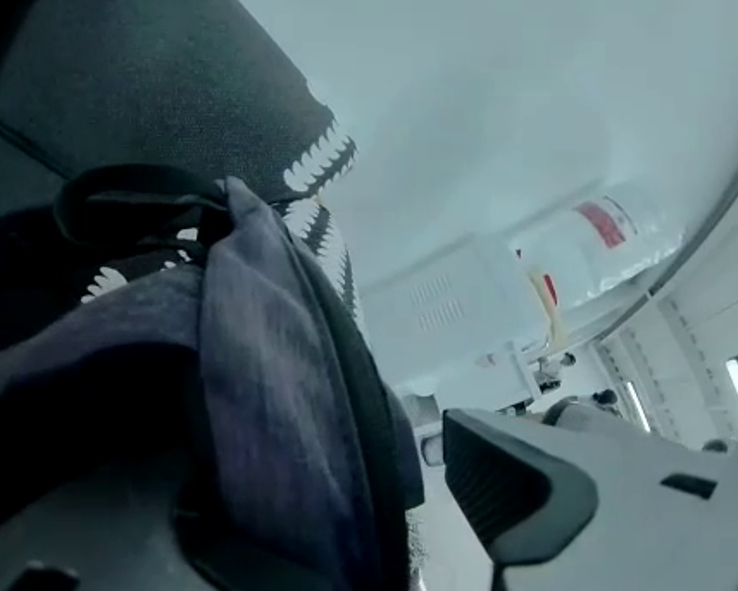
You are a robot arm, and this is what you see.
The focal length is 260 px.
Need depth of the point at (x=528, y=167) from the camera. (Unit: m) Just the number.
0.528

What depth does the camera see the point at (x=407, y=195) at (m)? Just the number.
0.540

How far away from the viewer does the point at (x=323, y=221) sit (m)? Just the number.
0.389

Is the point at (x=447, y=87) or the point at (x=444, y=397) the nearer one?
point at (x=447, y=87)

